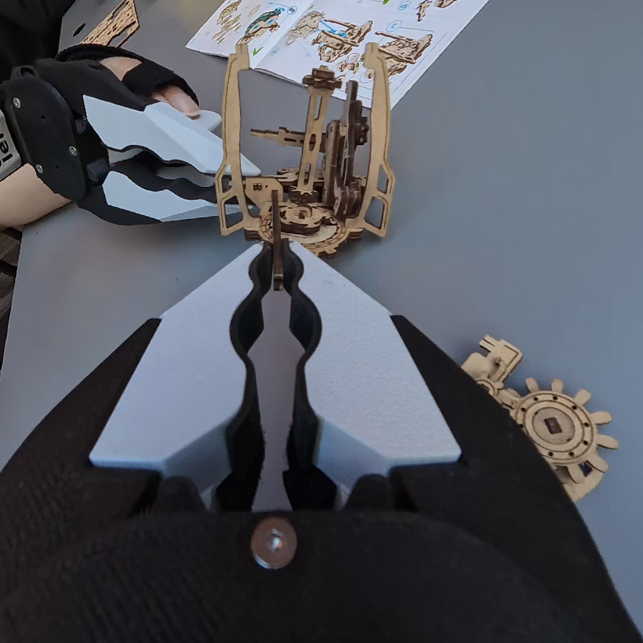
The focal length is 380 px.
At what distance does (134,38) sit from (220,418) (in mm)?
610

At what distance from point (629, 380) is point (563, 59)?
0.15m

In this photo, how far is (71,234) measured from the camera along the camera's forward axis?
0.33 m

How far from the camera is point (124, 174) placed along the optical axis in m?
0.20

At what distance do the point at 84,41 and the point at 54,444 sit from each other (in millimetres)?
782

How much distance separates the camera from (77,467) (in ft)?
0.20

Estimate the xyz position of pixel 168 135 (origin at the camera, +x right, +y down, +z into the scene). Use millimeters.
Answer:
(-77, -94, 174)

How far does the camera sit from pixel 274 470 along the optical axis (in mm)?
171

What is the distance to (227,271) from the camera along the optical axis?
0.11 m

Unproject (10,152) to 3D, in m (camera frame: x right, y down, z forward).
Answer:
(-0.191, -0.104, 0.202)

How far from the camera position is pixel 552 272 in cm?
15.1

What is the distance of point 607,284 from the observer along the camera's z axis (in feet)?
0.47

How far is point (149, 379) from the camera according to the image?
0.08 meters

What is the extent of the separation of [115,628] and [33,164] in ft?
0.90

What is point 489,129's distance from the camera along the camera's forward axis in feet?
0.59

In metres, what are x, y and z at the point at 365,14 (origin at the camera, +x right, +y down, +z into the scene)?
(0.029, -0.218, 0.249)

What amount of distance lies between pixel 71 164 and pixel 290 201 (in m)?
0.15

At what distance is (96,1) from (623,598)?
1.08 meters
